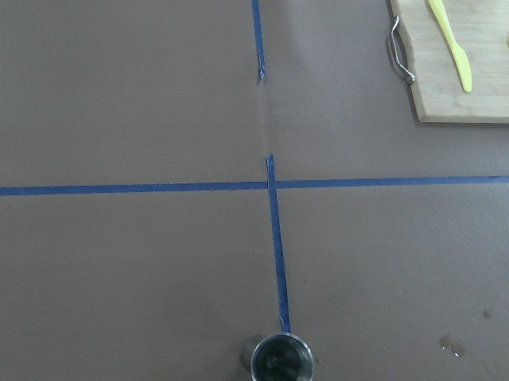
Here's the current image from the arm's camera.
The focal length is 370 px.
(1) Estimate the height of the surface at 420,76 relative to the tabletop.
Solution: 0.7 inches
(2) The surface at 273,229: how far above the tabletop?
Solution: 0.0 inches
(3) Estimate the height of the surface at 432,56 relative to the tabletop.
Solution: 0.7 inches
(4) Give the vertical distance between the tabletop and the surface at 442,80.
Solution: 0.6 inches
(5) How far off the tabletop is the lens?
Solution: 16.3 inches
